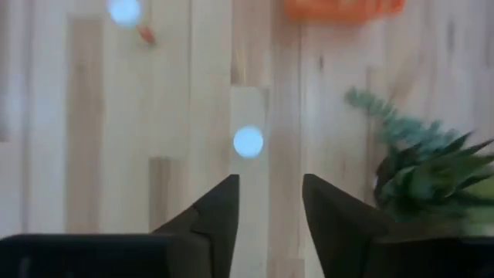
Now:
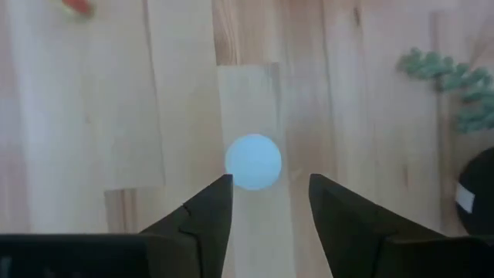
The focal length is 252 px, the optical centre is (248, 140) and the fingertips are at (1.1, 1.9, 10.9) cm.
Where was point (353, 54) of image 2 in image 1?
[317, 87]
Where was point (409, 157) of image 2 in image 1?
[347, 155]
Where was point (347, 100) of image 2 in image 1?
[311, 115]
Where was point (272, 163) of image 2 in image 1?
[258, 145]
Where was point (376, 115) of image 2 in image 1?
[328, 126]
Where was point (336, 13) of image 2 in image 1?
[309, 59]
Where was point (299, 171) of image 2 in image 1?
[276, 156]
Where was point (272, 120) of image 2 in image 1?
[261, 124]
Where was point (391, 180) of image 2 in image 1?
[334, 169]
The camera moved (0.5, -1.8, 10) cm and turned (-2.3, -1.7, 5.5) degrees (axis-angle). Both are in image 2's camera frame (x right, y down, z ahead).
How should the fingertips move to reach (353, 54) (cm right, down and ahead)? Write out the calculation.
Same point in image 1: (317, 87)
Lens distortion: small
Without the rotation = (317, 87) rotated by (2.3, 1.7, -5.5) degrees = (320, 69)
Disparity in x = 320 - 353 = -33 px
Pixels from centre = 320 - 248 = 72 px
Depth = (focal length * move right - pixels from centre * move ahead) / disparity = (252 * 0.5 - 72 * 10) / (-33) = (126 - 720) / (-33) = -594 / (-33) = 18.0 cm
Right of the camera = (x - centre x) * depth / focal length = (353 - 248) * 18.0 / 252 = 7.5 cm
Down from the camera = (y - centre y) * depth / focal length = (54 - 140) * 18.0 / 252 = -6.1 cm
From the fingertips = (right, down, depth) - fingertips = (7.5, -6.1, 18.0) - (1.1, 1.9, 10.9) = (6.4, -8.0, 7.1) cm
Is that point where the fingertips would close? no
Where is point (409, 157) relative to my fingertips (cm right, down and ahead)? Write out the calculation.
Same point in image 1: (347, 155)
Lens distortion: small
Without the rotation = (347, 155) rotated by (2.3, 1.7, -5.5) degrees = (356, 135)
Disparity in x = 356 - 409 = -53 px
Pixels from centre = 356 - 248 = 108 px
Depth = (focal length * move right - pixels from centre * move ahead) / disparity = (252 * 0.5 - 108 * 10) / (-53) = (126 - 1080) / (-53) = -954 / (-53) = 18.0 cm
Right of the camera = (x - centre x) * depth / focal length = (409 - 248) * 18.0 / 252 = 11.5 cm
Down from the camera = (y - centre y) * depth / focal length = (157 - 140) * 18.0 / 252 = 1.2 cm
From the fingertips = (right, down, depth) - fingertips = (11.5, 1.2, 18.0) - (1.1, 1.9, 10.9) = (10.4, -0.7, 7.1) cm
Is that point where the fingertips would close? no
